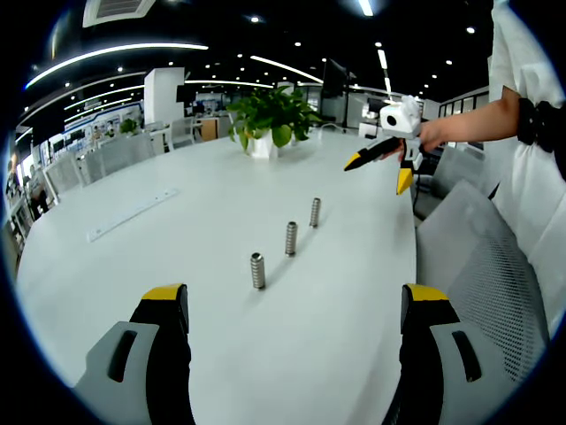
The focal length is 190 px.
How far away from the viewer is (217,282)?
0.229 meters

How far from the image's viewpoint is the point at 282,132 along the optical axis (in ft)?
2.106

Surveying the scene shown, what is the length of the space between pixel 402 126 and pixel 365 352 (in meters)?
0.364

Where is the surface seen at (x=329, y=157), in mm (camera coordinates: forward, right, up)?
(829, 179, 231)

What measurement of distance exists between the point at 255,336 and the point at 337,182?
0.479m

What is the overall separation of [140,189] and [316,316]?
0.617 metres

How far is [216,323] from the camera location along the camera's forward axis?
17.5cm

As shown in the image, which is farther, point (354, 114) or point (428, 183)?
point (354, 114)

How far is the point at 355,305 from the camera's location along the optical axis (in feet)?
0.677

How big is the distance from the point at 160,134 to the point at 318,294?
3212 millimetres

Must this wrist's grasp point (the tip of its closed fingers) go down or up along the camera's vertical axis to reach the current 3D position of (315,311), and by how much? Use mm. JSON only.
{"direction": "down", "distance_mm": 67}

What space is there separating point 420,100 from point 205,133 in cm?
665.8

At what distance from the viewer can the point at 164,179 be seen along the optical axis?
53.4cm

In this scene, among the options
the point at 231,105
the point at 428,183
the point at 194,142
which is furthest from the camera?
the point at 194,142

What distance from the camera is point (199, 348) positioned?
0.142 metres

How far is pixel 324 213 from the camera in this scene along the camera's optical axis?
39.6 centimetres

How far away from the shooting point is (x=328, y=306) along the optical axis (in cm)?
20.7

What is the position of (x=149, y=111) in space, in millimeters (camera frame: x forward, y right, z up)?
(3829, -4212, 2861)

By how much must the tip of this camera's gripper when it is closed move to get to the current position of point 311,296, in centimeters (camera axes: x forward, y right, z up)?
(10.5, 2.4, -5.5)

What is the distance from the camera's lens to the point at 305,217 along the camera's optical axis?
381mm

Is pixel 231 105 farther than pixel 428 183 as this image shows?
No

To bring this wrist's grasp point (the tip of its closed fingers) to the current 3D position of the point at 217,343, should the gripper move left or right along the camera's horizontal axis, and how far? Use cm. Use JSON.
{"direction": "left", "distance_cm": 8.4}

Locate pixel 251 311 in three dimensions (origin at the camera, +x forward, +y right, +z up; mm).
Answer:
(196, -47, -124)

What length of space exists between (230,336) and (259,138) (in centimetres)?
67.2

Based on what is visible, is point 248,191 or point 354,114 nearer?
point 248,191

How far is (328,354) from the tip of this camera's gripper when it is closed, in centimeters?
11.0

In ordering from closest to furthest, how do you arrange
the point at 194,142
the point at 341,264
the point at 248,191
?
the point at 341,264
the point at 248,191
the point at 194,142
